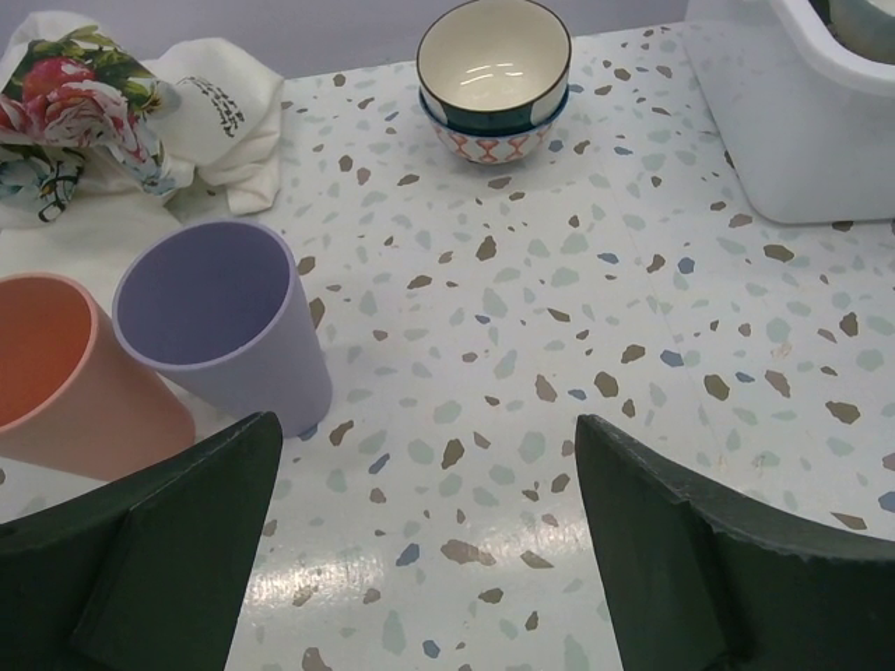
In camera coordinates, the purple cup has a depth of 32.3 centimeters.
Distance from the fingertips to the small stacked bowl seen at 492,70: 37.7 centimeters.
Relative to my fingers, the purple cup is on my left.
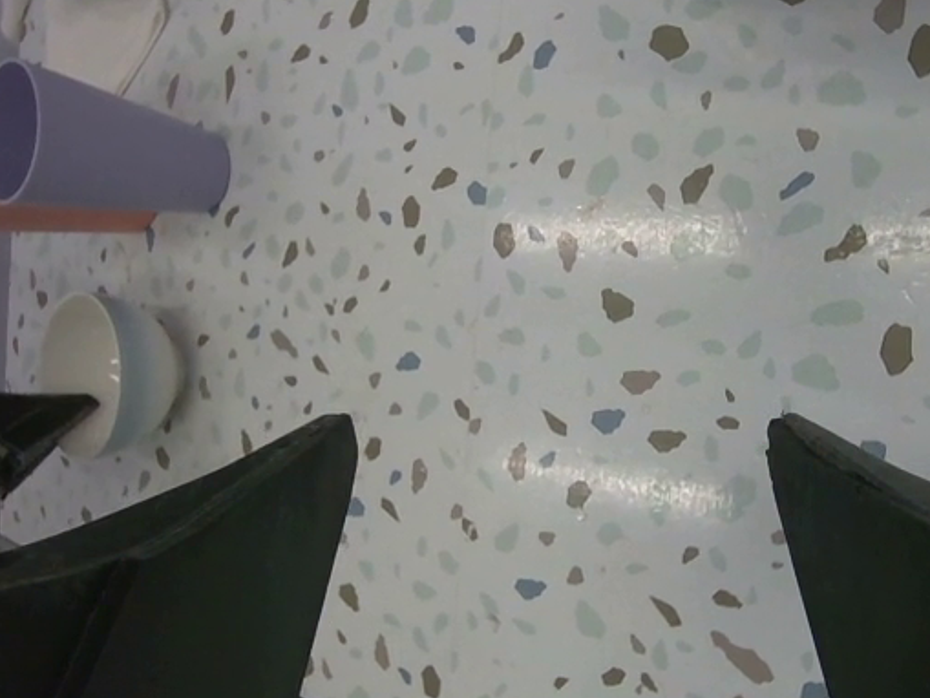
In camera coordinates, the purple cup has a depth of 43.3 centimeters.
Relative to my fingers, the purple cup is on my left.
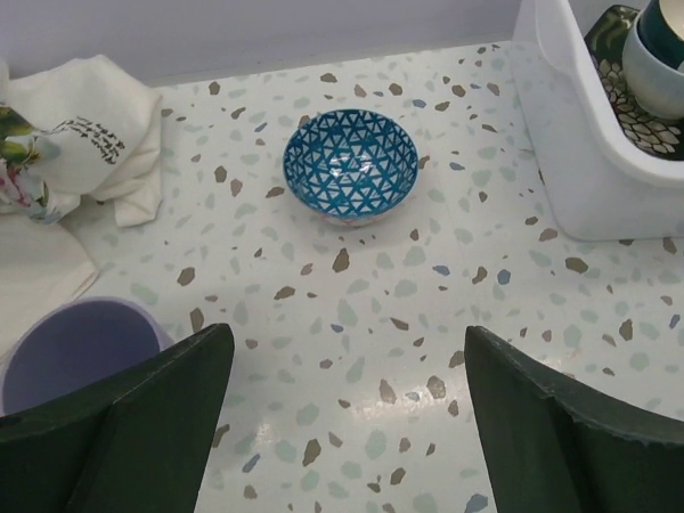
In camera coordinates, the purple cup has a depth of 27.3 centimeters.
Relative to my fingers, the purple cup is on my left.
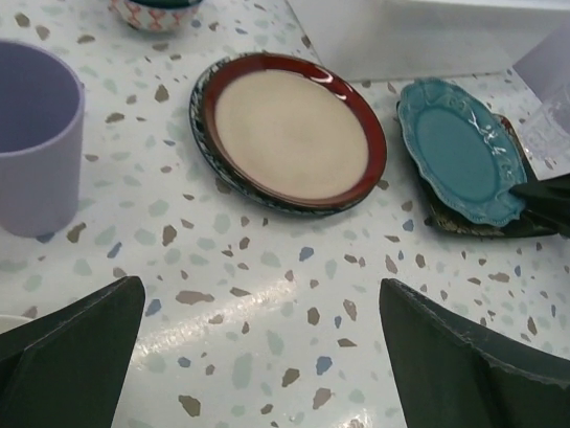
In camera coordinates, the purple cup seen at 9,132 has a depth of 28.5 centimeters.
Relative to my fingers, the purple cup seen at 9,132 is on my left.
